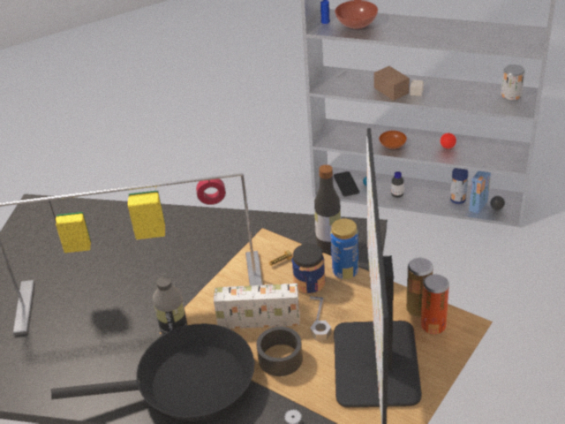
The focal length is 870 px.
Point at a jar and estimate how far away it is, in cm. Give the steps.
Location: (344, 248)
Edge pixels: (331, 249), (357, 249)
Apparent size = 357 - 331 = 26 px
Physical size ≈ 5.8 cm
Depth = focal length * physical size / apparent size = 870 * 5.8 / 26 = 194.1 cm
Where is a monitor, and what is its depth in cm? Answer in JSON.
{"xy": [361, 338], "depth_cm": 183.3}
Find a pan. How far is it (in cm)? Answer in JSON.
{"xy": [185, 373], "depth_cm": 180.3}
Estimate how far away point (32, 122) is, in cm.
416.8
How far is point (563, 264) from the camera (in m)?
3.209
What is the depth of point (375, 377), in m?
1.753
